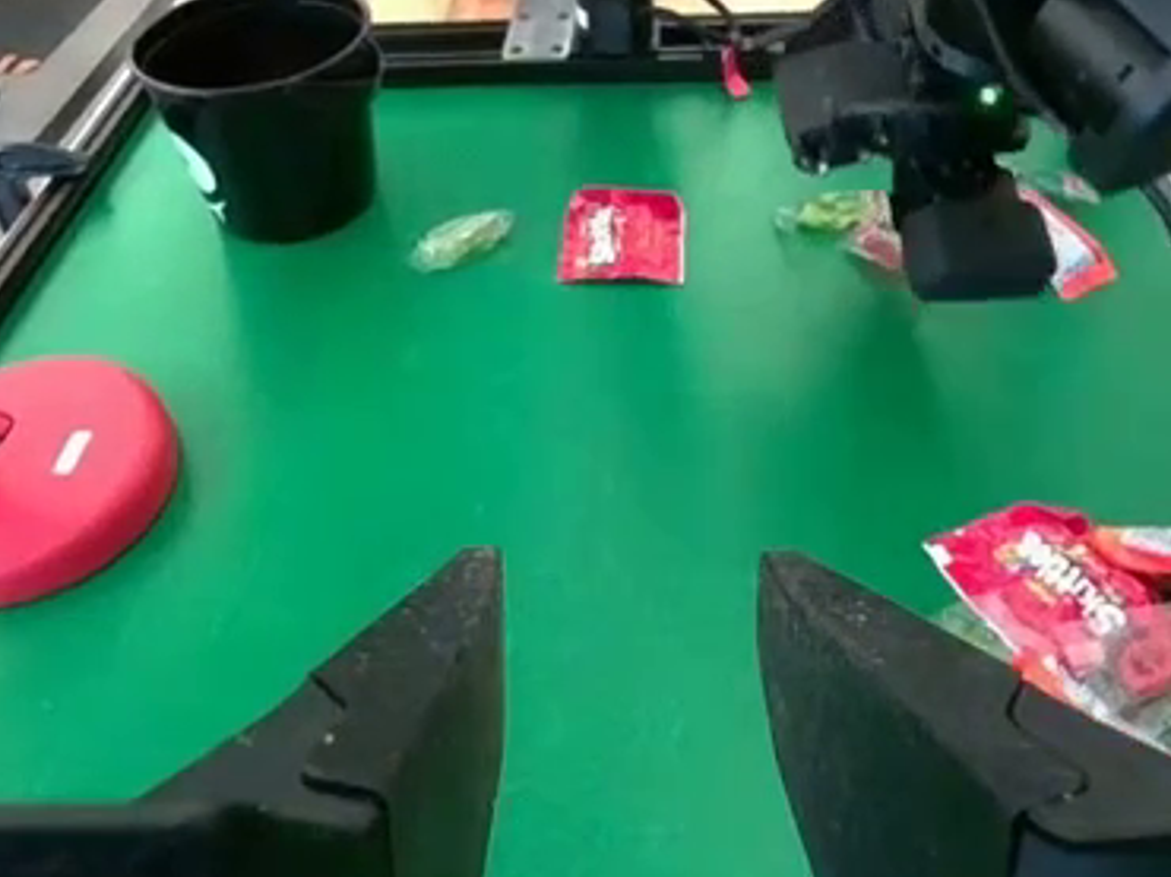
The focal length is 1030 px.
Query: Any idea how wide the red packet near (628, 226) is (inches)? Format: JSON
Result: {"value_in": 2.8}
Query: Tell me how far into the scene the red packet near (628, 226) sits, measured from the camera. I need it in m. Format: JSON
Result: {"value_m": 0.627}
